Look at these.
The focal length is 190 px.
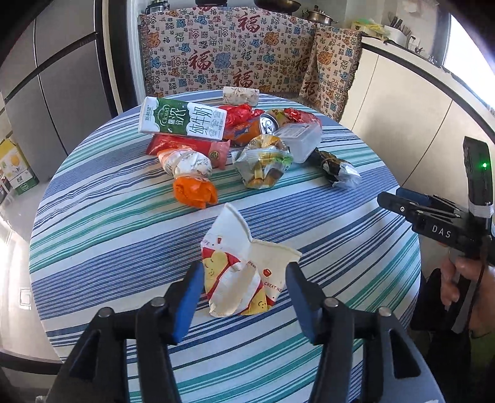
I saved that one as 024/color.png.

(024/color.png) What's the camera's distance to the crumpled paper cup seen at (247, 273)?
14.6 cm

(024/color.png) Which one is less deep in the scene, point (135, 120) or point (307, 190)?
point (307, 190)

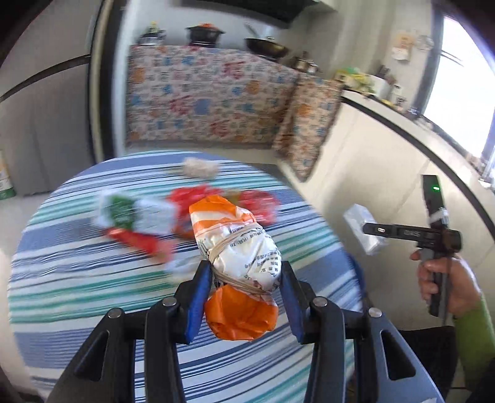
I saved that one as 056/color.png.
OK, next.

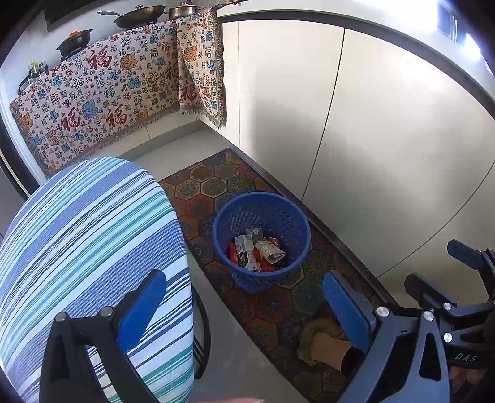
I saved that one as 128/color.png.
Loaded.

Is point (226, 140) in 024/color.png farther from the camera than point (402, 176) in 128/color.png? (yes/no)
no

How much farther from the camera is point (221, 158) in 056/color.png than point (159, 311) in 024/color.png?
46.1 cm

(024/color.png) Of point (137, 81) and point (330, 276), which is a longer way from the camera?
point (137, 81)

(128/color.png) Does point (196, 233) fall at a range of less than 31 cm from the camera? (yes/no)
no

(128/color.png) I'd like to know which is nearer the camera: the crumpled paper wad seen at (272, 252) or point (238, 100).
the crumpled paper wad seen at (272, 252)

